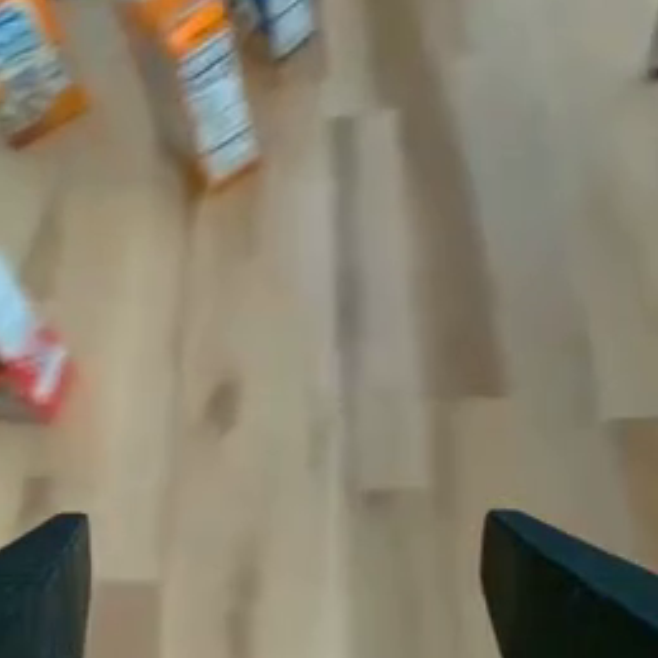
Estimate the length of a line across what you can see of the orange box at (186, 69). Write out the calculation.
Actual size ≈ 5.9 cm
Edge pixels: (148, 83), (237, 52)
Size in the image = √((237 − 148)² + (83 − 52)²) = 94 px
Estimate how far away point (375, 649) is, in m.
0.375
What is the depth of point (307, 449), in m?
0.436
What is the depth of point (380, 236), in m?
0.499
